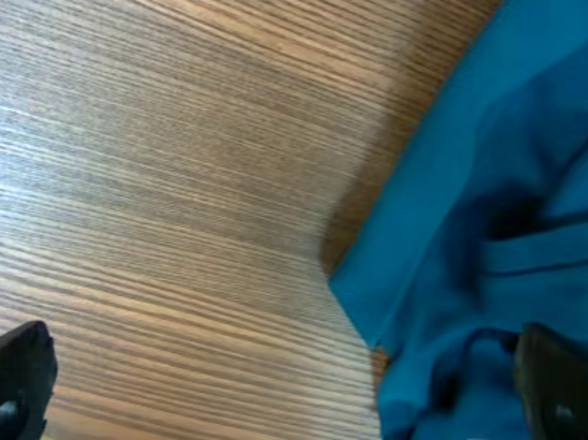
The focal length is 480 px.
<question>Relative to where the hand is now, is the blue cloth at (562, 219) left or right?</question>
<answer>Right.</answer>
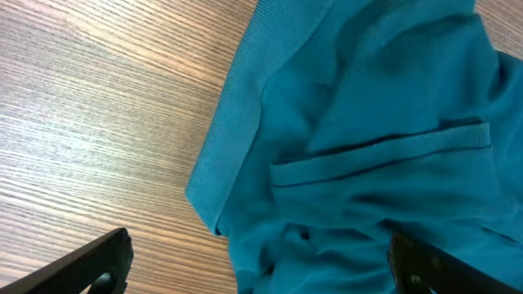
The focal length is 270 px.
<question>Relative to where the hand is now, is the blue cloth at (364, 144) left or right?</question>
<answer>Right.</answer>
